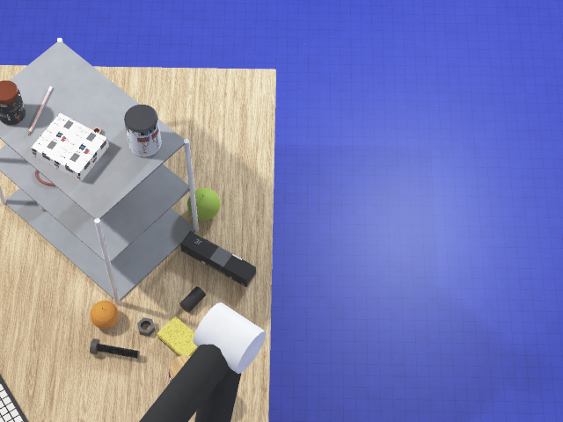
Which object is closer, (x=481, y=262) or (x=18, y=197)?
(x=18, y=197)

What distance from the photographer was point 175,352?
3094 mm

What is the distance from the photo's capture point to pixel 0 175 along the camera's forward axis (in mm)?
3344

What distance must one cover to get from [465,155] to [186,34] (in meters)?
1.034

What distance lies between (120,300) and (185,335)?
7.83 inches

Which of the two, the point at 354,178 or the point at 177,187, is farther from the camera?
the point at 354,178

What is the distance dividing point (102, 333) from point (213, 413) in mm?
563

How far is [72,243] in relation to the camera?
3.239m

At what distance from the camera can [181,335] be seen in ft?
10.153

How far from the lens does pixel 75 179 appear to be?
284.6cm

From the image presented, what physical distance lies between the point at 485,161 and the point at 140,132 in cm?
162.6

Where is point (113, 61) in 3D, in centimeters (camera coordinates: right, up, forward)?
(-56.6, 50.4, 428.0)

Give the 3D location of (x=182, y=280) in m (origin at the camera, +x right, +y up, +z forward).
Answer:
(-0.249, -0.173, 3.197)

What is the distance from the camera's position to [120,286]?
3.181 meters

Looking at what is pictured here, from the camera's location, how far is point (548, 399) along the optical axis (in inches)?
145.53

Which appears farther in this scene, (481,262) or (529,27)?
(529,27)

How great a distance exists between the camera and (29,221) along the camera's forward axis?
326.9cm
